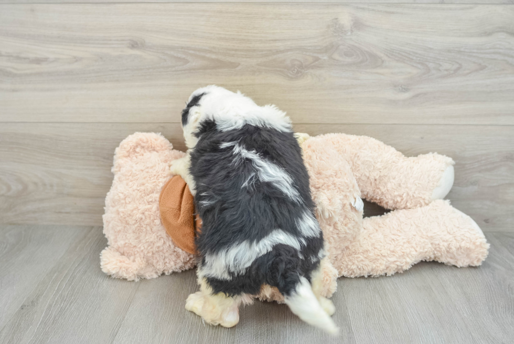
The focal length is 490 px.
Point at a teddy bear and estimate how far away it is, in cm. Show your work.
Position in the image: (336, 198)
Edges: (106, 209), (481, 230)
Apparent size = sqrt((481 - 106)^2 + (230 - 209)^2) = 376 px
Actual size ≈ 51.8 cm
Distance = focal length * actual size / apparent size = 490 * 51.8 / 376 = 67.5 cm
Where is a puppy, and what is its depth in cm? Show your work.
Position in the image: (250, 209)
Edges: (219, 87), (305, 321)
Apparent size = sqrt((305 - 219)^2 + (321 - 87)^2) = 249 px
Actual size ≈ 27.8 cm
Distance = focal length * actual size / apparent size = 490 * 27.8 / 249 = 54.7 cm
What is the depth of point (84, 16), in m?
0.69
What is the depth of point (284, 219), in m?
0.53
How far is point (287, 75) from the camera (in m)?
0.70
